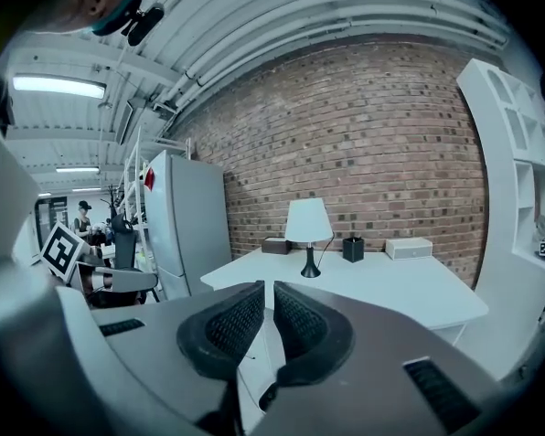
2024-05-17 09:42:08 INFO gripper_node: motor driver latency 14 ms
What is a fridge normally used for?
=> keeping food cold
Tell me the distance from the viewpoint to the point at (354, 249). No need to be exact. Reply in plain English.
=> The point at (354, 249) has a depth from the camera of 68 cm.
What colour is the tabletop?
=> The tabletop is white.
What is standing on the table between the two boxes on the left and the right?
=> a table lamp
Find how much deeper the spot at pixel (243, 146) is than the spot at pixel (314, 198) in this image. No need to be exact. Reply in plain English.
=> The depth of the spot at pixel (243, 146) minus the depth of the spot at pixel (314, 198) comes out to 59 cm.
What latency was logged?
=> 14 ms
